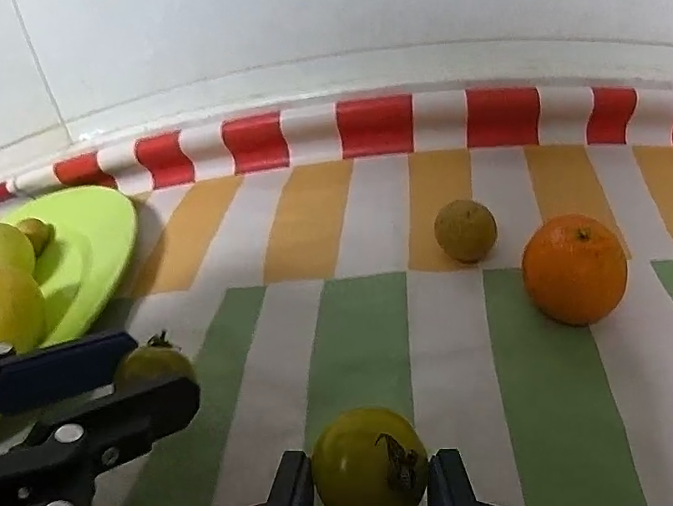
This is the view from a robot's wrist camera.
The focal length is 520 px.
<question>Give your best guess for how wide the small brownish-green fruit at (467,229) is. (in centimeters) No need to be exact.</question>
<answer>3</answer>
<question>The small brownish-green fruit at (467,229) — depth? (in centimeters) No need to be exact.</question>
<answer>21</answer>
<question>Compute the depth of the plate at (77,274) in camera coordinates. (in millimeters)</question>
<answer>259</answer>
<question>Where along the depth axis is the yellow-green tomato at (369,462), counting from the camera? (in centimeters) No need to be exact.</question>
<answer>11</answer>
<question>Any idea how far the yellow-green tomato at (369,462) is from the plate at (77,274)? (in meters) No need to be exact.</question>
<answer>0.23</answer>
